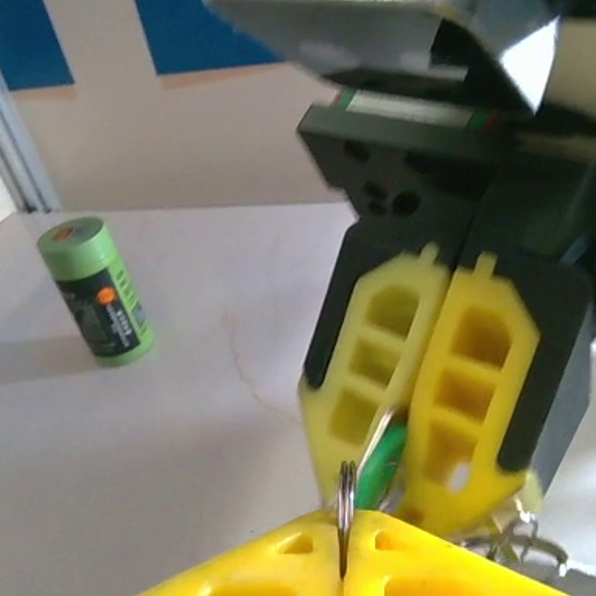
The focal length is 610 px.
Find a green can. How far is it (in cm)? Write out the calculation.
Pixel: (80, 252)
Edges: (65, 223), (133, 359)
Apparent size = √((133 − 65)² + (359 − 223)²) = 152 px
Physical size ≈ 11.4 cm
Distance = focal length × physical size / apparent size = 610 × 11.4 / 152 = 45.8 cm
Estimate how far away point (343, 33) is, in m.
0.083
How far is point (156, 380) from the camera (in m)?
0.458
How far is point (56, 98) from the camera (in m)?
0.751
